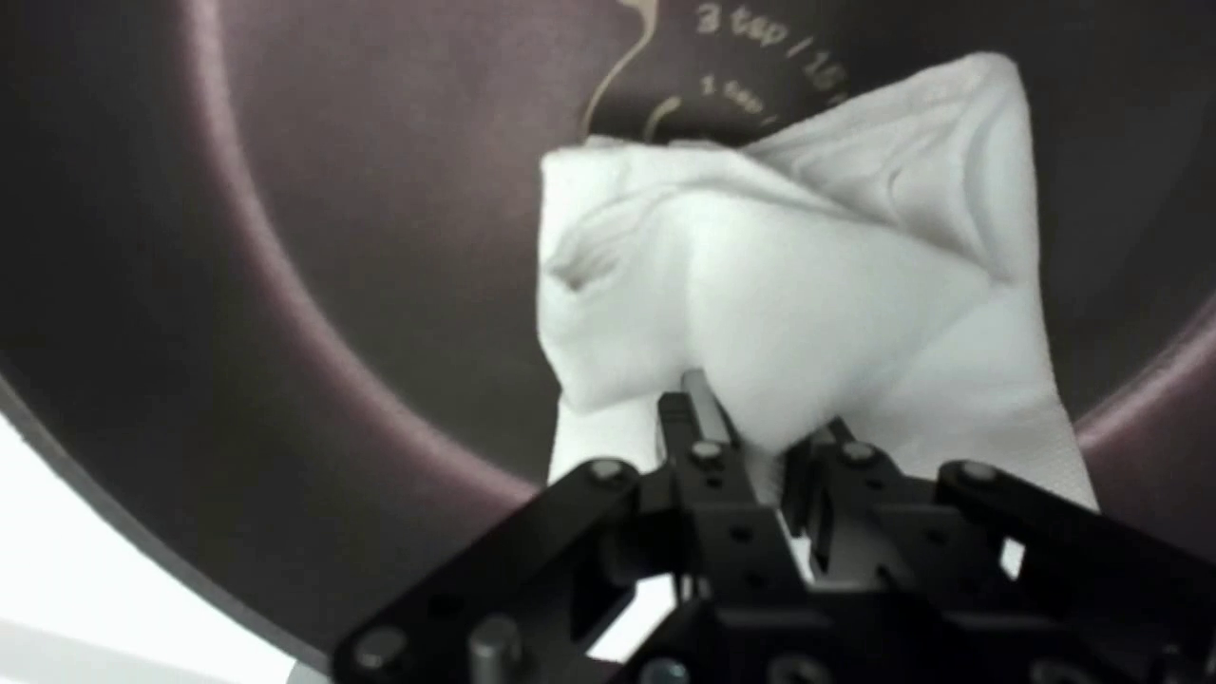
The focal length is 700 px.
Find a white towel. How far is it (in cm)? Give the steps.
Pixel: (808, 262)
Endpoints: (550, 363), (1037, 280)
Span in pixels = √((1037 - 550)² + (363 - 280)²) = 494 px
Physical span ≈ 11.1 cm
Distance from the camera = focal length · physical span / span in pixels = 700 · 11.1 / 494 = 15.7 cm
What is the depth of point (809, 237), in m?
0.15
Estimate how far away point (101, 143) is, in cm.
15.7
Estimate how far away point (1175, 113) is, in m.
0.15
